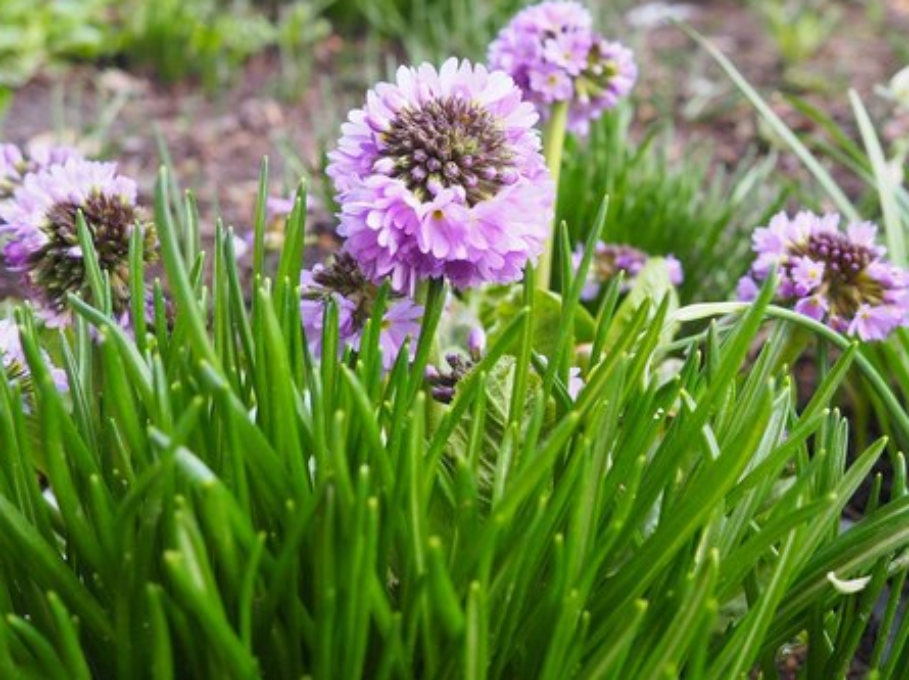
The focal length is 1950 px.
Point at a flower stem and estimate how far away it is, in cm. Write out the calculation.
Location: (552, 166)
Edges: (544, 288), (560, 103)
Apparent span = √((560 − 544)² + (288 − 103)²) = 186 px
True span ≈ 6.9 cm
Distance from the camera = focal length × true span / apparent span = 1950 × 6.9 / 186 = 72.3 cm
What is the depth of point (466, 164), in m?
0.552
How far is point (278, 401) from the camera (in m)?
0.526
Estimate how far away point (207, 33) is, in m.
1.190
